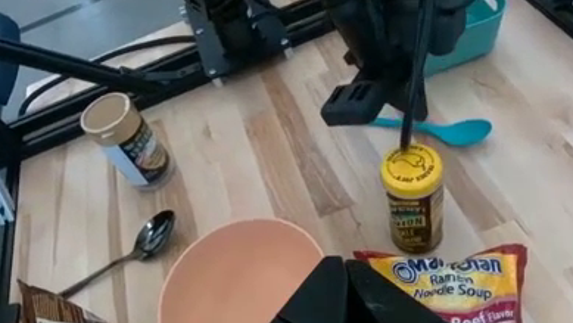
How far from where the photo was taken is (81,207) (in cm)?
60.5

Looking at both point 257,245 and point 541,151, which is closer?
point 257,245

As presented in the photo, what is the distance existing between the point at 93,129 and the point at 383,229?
32.4cm

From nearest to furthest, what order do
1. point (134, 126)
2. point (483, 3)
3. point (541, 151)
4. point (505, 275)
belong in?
point (505, 275) → point (541, 151) → point (134, 126) → point (483, 3)

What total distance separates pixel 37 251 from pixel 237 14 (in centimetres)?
38.8

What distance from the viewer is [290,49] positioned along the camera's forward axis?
2.235 ft

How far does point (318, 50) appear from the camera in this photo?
0.67 m

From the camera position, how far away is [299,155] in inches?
22.19

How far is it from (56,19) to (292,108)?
2.57m

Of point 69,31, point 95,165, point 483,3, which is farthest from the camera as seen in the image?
point 69,31

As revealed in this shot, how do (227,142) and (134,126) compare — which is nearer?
(134,126)

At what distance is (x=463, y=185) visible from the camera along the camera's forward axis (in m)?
0.48

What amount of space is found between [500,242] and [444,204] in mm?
65

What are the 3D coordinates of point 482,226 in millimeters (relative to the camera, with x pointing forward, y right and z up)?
(447, 187, -62)

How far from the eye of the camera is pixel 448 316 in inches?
13.70

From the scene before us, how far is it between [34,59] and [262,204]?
33.9 centimetres

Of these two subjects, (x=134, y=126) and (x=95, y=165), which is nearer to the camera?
(x=134, y=126)

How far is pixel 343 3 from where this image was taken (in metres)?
0.41

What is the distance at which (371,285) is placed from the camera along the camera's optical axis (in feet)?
0.28

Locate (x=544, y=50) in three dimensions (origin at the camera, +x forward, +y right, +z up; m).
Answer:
(0.566, 0.305, 0.130)

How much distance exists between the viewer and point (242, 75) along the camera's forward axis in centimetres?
68.5

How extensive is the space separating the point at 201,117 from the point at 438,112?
0.31 metres

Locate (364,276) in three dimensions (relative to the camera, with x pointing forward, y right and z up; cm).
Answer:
(9.0, 1.5, -2.2)
